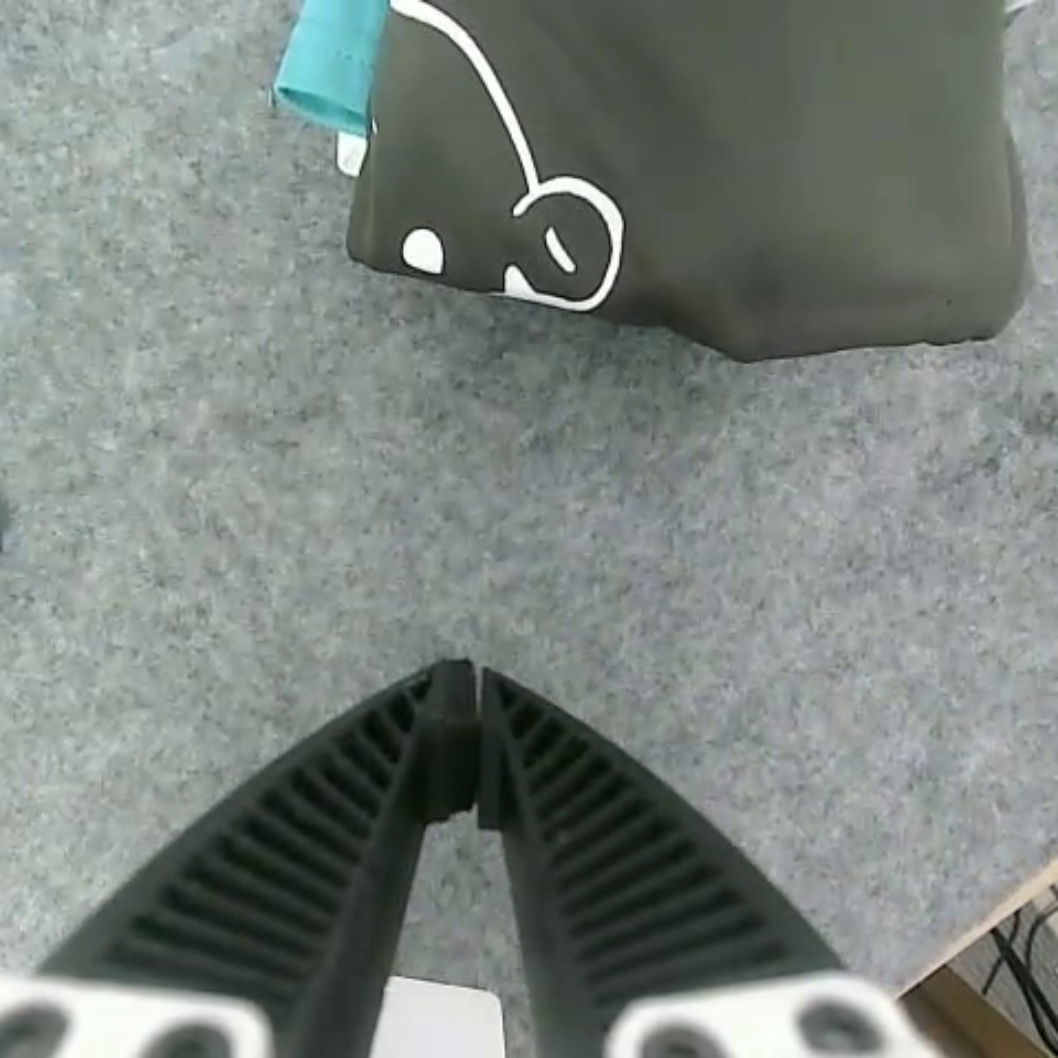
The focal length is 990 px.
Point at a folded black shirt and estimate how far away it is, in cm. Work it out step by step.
Position in the image: (697, 157)
Edge pixels: (355, 180), (1019, 180)
Apparent size = 1019 - 355 = 664 px
Physical size ≈ 14.3 cm
Depth = focal length × physical size / apparent size = 990 × 14.3 / 664 = 21.3 cm
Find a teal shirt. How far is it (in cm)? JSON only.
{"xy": [325, 56], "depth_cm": 22.8}
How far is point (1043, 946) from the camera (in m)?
1.051
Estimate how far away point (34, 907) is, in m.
0.253
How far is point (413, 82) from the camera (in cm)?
21.0
